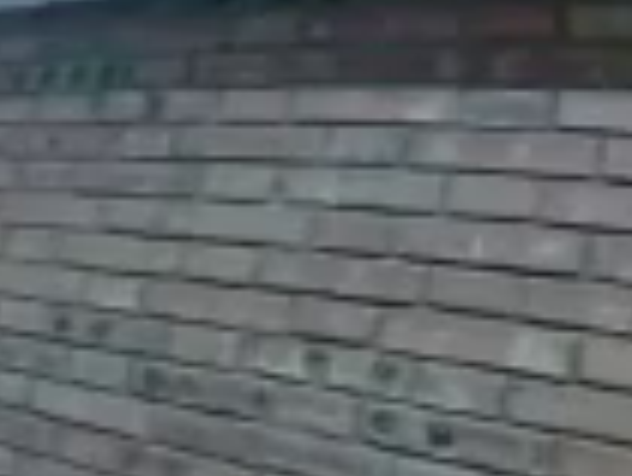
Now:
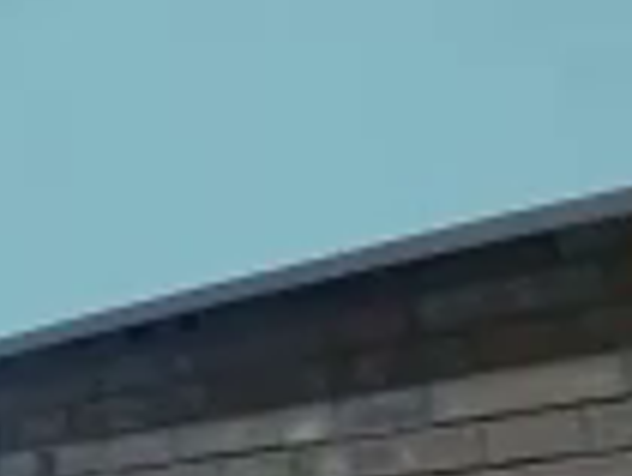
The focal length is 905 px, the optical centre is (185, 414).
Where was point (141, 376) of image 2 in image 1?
[273, 34]
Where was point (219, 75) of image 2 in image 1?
out of view
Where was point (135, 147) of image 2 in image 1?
out of view
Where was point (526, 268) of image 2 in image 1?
out of view
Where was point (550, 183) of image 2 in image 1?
out of view
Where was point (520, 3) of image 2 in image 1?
out of view
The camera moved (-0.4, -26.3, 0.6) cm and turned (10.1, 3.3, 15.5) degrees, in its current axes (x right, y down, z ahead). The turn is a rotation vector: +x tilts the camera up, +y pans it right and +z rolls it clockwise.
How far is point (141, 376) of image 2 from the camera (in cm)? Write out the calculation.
Same point in image 1: (273, 34)
Lens distortion: too large to triangulate
Estimated depth: about 128.1 cm
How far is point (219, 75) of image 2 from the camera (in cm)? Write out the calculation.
Same point in image 1: out of view, so can't triangulate
Estimated depth: about 109.2 cm
